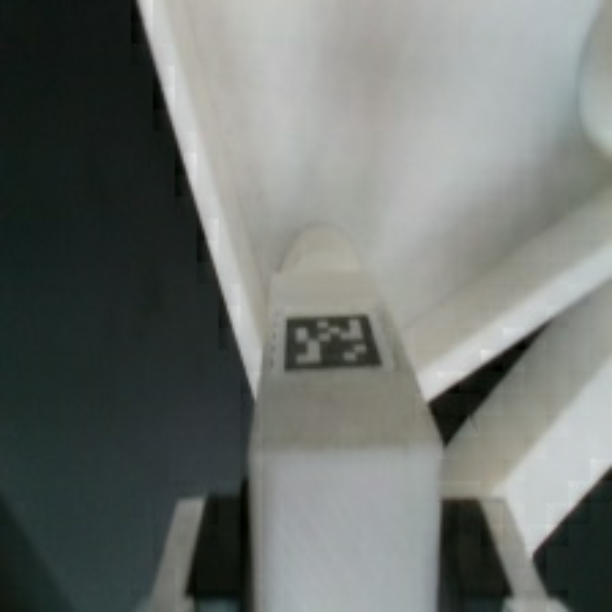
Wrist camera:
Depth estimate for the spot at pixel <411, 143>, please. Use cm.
approx. 15.5 centimeters

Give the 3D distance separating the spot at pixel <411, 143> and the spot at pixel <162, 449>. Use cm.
approx. 12.0 centimeters

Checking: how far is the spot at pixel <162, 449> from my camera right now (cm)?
approx. 17.9 centimeters

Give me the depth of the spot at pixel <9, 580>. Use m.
approx. 0.192 meters

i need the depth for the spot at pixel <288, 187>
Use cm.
approx. 15.8 centimeters

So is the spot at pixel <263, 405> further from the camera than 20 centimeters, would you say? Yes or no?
no

